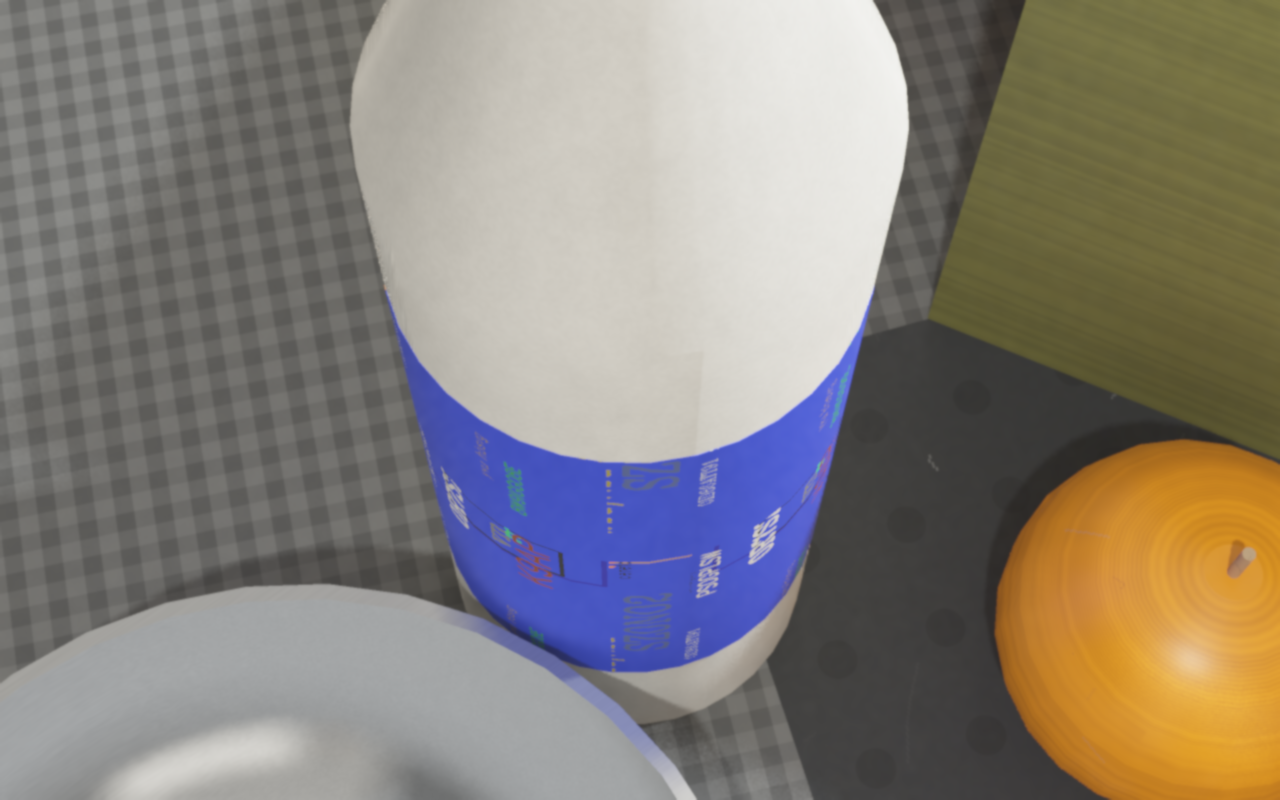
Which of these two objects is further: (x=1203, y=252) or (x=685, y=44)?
(x=1203, y=252)

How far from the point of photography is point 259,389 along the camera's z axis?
0.459 m

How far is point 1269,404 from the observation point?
1.422 feet

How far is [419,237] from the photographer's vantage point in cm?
25.8

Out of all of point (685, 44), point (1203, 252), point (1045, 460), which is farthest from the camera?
point (1045, 460)

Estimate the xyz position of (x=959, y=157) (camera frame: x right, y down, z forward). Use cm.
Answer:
(7.8, -5.9, 48.4)

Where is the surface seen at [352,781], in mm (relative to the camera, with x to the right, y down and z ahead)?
(-59, 78, 409)

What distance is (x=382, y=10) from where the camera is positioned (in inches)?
10.75

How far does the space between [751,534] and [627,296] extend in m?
0.095

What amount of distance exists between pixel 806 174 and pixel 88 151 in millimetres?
284

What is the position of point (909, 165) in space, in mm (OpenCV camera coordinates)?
(65, -57, 483)

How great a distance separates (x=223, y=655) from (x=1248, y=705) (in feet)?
0.640

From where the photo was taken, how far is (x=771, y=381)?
27.7cm

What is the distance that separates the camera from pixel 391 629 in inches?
15.25

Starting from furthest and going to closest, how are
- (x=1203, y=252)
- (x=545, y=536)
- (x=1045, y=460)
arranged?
(x=1045, y=460) → (x=1203, y=252) → (x=545, y=536)

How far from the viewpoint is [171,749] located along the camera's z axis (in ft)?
1.316

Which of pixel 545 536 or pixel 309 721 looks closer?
pixel 545 536

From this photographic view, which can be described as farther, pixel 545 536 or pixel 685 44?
pixel 545 536

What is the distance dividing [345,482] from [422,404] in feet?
0.447

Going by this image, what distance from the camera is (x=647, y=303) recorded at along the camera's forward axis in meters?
0.251

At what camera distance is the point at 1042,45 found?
0.359 meters

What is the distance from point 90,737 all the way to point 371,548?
0.255 feet

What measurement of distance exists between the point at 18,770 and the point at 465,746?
0.284 feet
